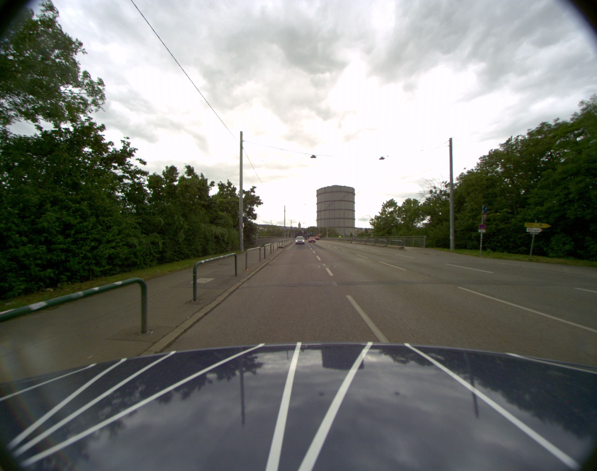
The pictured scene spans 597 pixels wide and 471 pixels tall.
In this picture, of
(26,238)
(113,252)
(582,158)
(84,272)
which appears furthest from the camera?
(582,158)

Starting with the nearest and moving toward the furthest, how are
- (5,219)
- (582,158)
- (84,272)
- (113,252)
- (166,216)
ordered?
(5,219)
(84,272)
(113,252)
(166,216)
(582,158)

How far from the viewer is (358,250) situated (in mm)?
23317

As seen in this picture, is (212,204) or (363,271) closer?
(363,271)

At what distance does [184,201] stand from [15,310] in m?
7.88

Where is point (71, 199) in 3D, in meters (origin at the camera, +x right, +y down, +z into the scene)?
(-6.84, -1.17, 6.28)

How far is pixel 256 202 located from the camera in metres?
25.6

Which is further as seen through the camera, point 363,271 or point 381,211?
point 381,211

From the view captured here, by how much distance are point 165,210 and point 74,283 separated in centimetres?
500

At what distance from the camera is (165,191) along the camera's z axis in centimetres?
1084

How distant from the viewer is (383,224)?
4142 centimetres

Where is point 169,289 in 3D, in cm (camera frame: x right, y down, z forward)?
(-391, 154, 629)

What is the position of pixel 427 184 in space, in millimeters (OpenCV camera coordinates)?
(15942, -6628, 26155)

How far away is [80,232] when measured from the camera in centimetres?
604

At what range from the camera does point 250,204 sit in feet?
72.9

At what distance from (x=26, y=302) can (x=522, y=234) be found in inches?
1160

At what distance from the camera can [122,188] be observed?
7.48m

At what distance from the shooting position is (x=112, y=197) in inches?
297

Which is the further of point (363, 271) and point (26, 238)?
point (363, 271)

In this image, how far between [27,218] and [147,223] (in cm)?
425

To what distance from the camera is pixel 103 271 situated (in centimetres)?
731

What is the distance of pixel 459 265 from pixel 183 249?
601 inches

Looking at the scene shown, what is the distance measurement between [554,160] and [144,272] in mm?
37541
